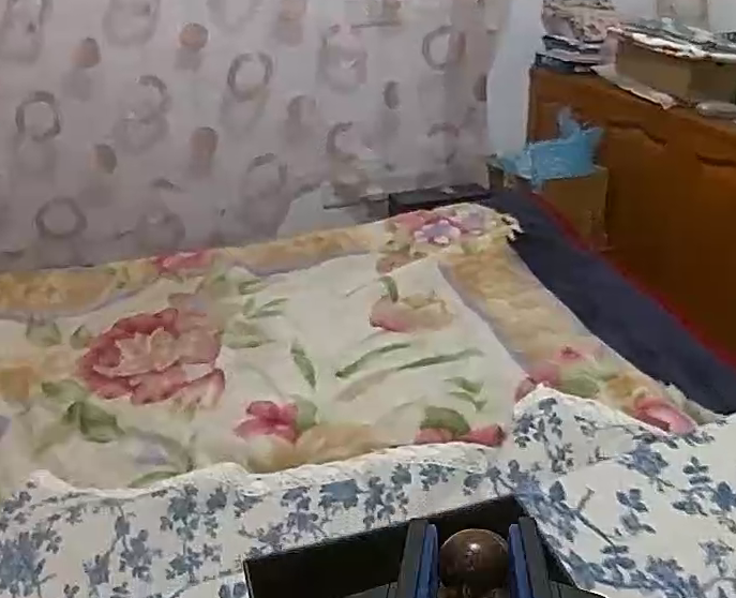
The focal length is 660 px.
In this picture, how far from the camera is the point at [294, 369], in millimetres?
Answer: Close to 996 millimetres.
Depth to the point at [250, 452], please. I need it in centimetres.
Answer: Somewhere near 81.1 centimetres.
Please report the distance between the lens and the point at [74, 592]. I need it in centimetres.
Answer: About 55.0 centimetres from the camera.
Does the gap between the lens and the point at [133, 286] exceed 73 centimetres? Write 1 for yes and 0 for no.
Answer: 1
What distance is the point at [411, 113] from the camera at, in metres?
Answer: Maybe 2.092 metres.
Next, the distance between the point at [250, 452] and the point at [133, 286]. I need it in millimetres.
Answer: Straight line: 587 millimetres.
